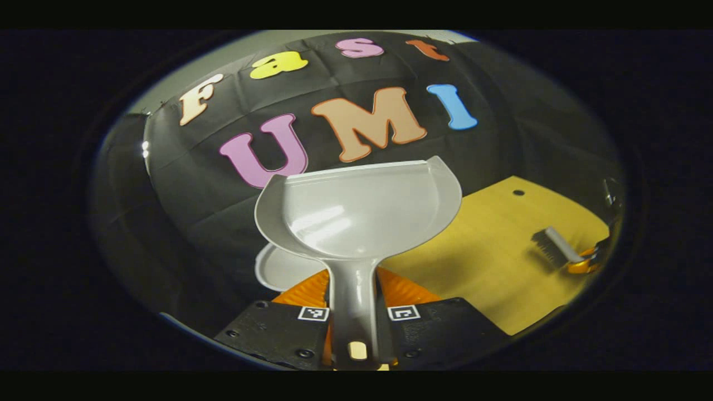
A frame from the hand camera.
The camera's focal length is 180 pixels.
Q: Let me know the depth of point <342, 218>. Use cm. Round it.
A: 17 cm.
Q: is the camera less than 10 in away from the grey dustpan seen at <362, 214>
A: Yep.
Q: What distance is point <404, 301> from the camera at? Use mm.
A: 83 mm.
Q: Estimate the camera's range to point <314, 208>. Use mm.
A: 181 mm.
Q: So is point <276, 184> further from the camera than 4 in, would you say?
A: Yep.
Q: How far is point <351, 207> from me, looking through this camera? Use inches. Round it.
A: 7 in.
